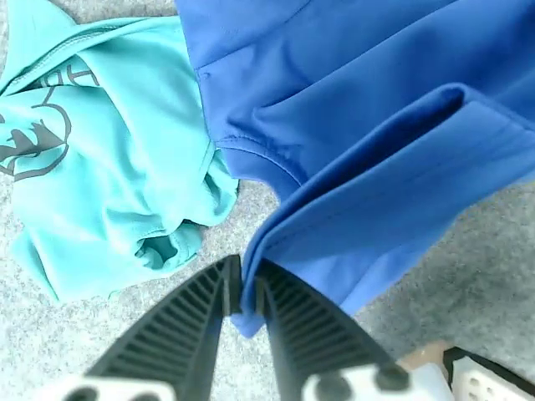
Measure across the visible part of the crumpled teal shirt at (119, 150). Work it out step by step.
Actual size ≈ 17.0 cm
Endpoints: (119, 18), (119, 290)
Apparent size = 290 − 18 = 272 px
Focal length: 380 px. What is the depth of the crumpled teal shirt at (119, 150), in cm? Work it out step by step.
Distance from the camera = focal length × actual size / apparent size = 380 × 17.0 / 272 = 23.8 cm
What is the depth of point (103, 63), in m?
0.213
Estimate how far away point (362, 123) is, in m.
0.201
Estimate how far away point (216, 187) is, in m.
0.238
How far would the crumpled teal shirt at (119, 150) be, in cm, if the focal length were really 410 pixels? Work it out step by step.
Distance from the camera = focal length × actual size / apparent size = 410 × 17.0 / 272 = 25.6 cm
